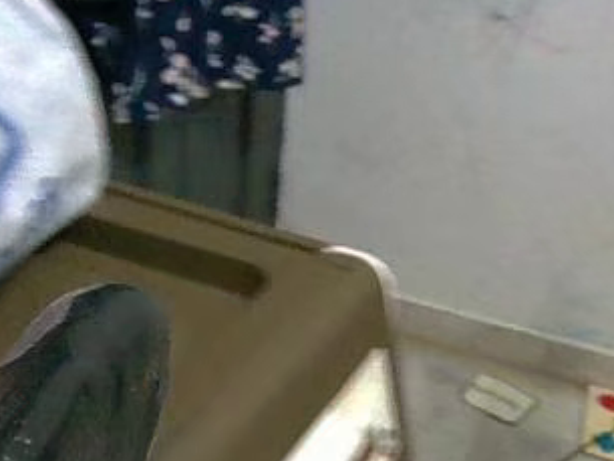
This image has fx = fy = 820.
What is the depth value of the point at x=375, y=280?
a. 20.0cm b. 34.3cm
b.
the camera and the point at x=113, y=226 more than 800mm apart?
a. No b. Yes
a.
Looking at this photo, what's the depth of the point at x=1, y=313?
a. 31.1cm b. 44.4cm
a.
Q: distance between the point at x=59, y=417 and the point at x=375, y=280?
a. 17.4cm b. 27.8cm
b.
